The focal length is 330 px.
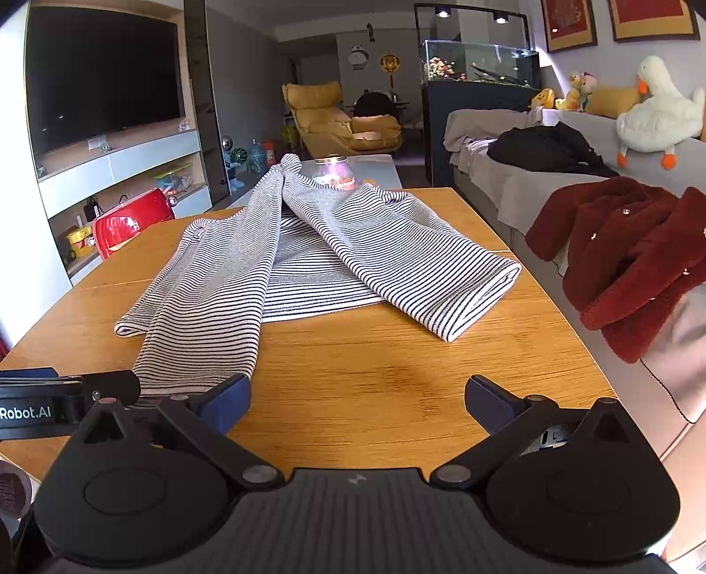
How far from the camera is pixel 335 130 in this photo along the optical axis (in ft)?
7.183

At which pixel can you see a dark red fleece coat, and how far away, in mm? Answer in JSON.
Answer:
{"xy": [627, 256], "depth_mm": 437}

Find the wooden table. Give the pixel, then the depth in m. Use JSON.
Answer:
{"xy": [375, 353], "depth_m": 0.202}

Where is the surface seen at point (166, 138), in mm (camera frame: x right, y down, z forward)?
(-1433, -1219, 1953)

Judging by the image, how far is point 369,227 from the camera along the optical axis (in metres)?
0.324

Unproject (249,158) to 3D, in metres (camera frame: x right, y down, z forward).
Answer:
(-1.342, -1.773, 3.695)

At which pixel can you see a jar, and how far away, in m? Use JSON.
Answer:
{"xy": [336, 172], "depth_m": 0.819}

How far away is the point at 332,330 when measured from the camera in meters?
0.225

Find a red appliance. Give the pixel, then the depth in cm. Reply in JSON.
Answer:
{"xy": [128, 221], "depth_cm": 69.8}

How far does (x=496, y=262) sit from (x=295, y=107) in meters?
2.745

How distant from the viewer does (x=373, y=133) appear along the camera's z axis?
227.4 cm

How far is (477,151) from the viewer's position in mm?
1574

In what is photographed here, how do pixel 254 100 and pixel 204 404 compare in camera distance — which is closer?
pixel 204 404

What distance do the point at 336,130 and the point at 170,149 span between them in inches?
50.48

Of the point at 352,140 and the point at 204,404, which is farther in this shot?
the point at 352,140

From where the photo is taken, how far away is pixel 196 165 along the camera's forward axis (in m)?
2.470

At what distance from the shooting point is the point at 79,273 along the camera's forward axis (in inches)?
49.68

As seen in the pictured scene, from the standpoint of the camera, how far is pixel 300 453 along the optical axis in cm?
14.6

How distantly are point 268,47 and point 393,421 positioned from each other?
19.416ft

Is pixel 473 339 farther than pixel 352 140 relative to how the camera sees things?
No

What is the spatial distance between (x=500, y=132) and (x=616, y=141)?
998 millimetres
